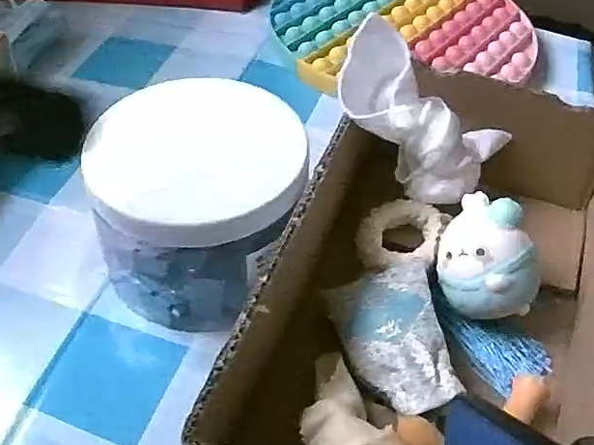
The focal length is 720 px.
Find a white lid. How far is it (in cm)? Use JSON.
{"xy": [190, 163], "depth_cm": 29.1}
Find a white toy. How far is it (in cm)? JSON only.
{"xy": [485, 263], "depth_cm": 27.7}
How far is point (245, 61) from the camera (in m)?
0.462
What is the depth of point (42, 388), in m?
0.297
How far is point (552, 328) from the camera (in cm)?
29.8
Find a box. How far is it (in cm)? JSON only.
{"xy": [571, 167], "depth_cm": 33.1}
